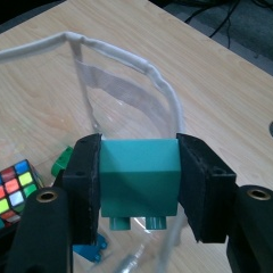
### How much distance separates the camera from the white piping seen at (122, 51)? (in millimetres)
The depth is 201 millimetres.

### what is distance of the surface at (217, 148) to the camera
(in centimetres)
Roughly 38.6 centimetres from the viewpoint.

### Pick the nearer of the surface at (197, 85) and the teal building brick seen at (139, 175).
Should be the teal building brick seen at (139, 175).

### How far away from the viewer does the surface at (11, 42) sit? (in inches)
The surface at (11, 42) sits about 20.3 inches away.

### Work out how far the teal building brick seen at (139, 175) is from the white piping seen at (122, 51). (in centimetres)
Approximately 13.8 centimetres.

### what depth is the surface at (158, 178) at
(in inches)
It's roughly 3.7 inches from the lens.

